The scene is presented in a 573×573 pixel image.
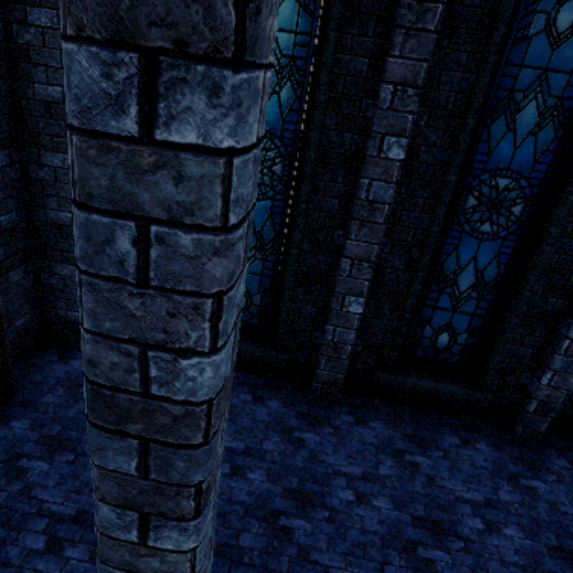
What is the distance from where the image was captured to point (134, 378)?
1.61 m

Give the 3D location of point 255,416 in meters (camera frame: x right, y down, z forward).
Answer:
(-0.44, 1.83, 6.54)

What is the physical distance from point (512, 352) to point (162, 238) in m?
6.57

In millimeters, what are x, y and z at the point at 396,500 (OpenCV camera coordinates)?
(1303, 2551, 5524)

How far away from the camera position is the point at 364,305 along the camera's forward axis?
22.6ft

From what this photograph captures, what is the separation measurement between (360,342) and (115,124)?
6.09 meters

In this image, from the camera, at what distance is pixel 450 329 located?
712 cm

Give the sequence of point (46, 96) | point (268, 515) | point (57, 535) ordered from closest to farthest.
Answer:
point (57, 535), point (268, 515), point (46, 96)

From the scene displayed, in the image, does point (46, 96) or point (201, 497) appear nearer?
point (201, 497)

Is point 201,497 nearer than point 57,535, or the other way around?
point 201,497

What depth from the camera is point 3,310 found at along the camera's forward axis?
637cm

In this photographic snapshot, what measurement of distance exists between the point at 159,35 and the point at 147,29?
1.2 inches

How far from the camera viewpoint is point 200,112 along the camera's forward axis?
130 centimetres

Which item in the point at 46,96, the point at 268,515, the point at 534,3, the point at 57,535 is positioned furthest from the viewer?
the point at 46,96

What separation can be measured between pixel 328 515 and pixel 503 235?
415 centimetres

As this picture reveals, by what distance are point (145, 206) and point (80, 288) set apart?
0.39 meters

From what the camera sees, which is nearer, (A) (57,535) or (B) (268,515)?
(A) (57,535)

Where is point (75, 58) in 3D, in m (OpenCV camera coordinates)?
(-0.53, -0.55, 1.29)

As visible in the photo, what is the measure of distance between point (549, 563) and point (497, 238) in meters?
3.89

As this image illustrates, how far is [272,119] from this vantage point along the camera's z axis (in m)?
6.39

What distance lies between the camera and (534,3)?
5727mm

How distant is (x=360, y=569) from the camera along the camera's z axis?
457cm

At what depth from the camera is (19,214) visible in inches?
256
